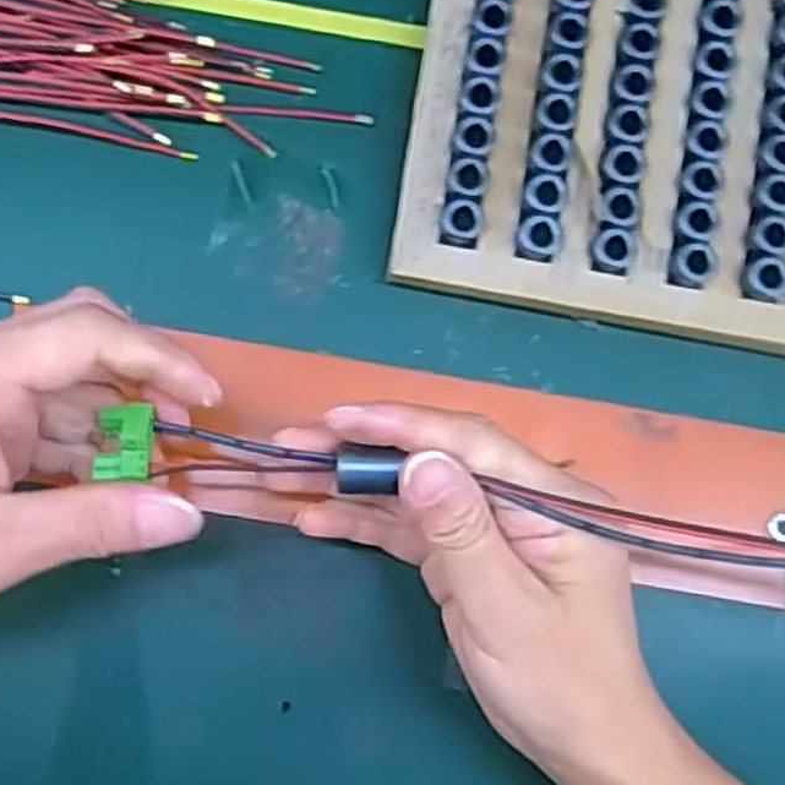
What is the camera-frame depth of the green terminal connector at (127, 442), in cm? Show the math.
Edge pixels: (123, 403), (123, 482)
Actual size across the line of sight: about 2.7 cm
Apparent size = 482 - 403 = 79 px
Focal length: about 930 px
Depth = focal length * actual size / apparent size = 930 * 2.7 / 79 = 31.8 cm
